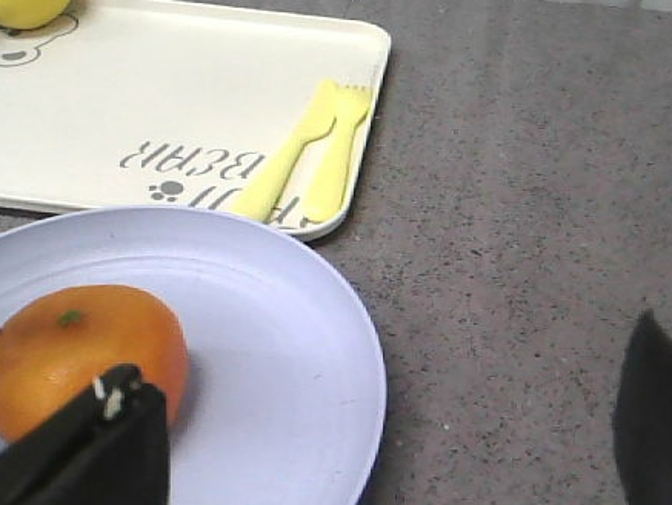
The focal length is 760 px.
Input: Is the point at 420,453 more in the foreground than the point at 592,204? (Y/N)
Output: Y
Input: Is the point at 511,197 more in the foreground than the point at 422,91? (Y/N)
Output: Y
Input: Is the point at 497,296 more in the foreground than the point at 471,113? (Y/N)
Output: Y
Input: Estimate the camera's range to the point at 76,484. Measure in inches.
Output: roughly 4 inches
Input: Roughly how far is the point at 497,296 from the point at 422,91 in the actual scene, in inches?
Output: roughly 8 inches
